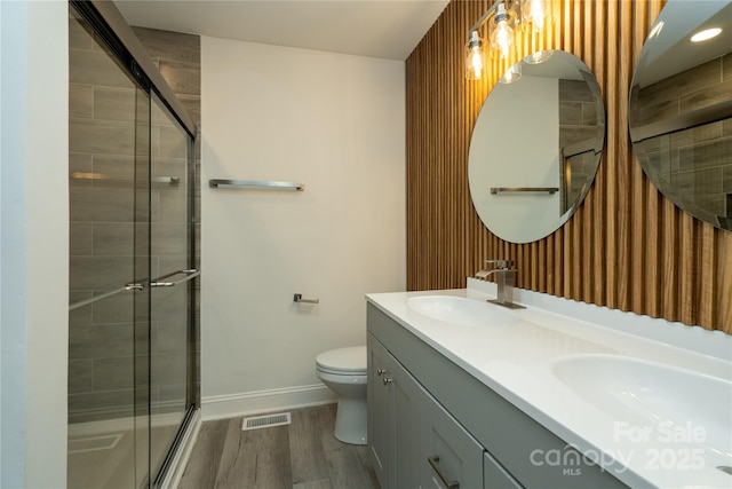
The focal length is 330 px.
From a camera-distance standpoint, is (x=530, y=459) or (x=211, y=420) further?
(x=211, y=420)

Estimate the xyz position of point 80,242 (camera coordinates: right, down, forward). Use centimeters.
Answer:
(-97, -1, 112)

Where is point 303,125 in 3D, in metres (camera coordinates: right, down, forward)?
(-0.43, -0.83, 2.30)

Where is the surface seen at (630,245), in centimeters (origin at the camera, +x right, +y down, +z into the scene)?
(73, 0, 92)

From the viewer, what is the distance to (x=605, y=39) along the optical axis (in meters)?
0.98

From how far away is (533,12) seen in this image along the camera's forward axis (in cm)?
114

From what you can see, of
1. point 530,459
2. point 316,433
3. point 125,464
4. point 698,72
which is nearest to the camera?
point 530,459

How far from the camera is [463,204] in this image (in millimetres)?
1760

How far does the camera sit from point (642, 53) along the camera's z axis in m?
0.87

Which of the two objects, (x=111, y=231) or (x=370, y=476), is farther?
(x=370, y=476)

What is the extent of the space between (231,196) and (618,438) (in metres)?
2.21

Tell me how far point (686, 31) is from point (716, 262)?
0.55 metres

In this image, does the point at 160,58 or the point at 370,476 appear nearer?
the point at 370,476

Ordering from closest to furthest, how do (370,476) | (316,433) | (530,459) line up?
1. (530,459)
2. (370,476)
3. (316,433)

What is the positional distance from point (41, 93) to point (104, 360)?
3.44ft

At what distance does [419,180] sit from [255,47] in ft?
4.62

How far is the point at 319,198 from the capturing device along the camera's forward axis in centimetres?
234

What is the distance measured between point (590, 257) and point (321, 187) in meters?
1.71

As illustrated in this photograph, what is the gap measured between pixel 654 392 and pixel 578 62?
99 cm

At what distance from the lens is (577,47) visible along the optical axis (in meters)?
1.08

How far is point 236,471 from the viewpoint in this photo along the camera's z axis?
5.40 feet

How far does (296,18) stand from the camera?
1.96m

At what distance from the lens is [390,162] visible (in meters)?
2.47
